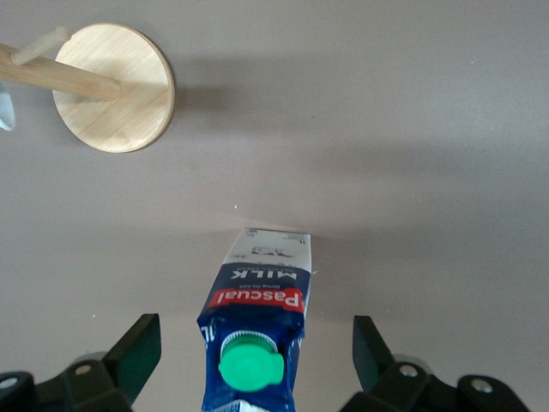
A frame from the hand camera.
* **camera-to-spot at column 194, row 270 distance (cm):** 38.6
* **distance camera to the spot at column 202, row 152 (cm):** 35.5
* **depth of the spot at column 257, row 193 (cm):** 36.2
